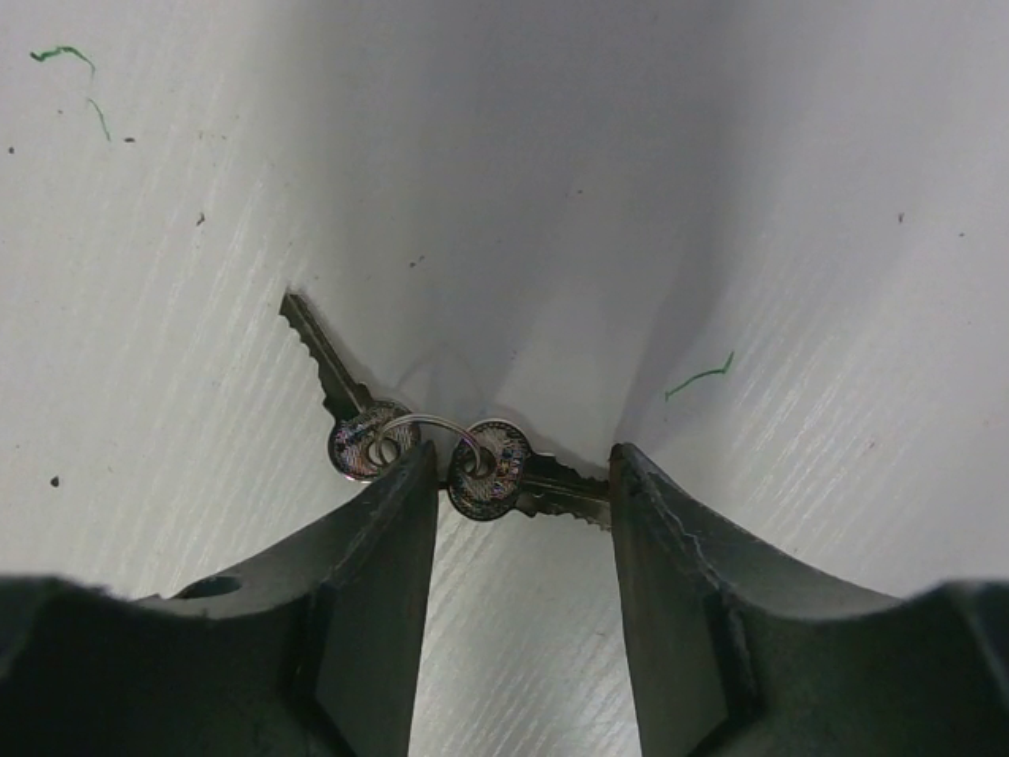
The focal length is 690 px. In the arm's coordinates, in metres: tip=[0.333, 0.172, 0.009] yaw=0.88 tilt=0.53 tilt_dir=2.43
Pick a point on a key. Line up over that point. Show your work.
Key: pixel (520, 480)
Where the gripper would land: (521, 451)
Gap right in the picture ≈ -0.001 m
Gap up in the picture ≈ -0.007 m
Picture right, in the arm's axes = (cos(yaw), sin(yaw)) = (cos(0.88), sin(0.88)) = (0.637, 0.771)
Picture up, in the arm's axes = (-sin(yaw), cos(yaw)) = (-0.771, 0.637)
Move = gap right * picture right + gap up * picture up = -0.001 * (0.637, 0.771) + (-0.007) * (-0.771, 0.637) = (0.005, -0.005) m
Target = tip + move = (0.333, 0.172) + (0.005, -0.005) = (0.338, 0.167) m
Distance to move = sqrt(0.005^2 + (-0.005)^2) = 0.007 m
Lined up before moving (within 0.02 m)? 0.007 < 0.02, so yes
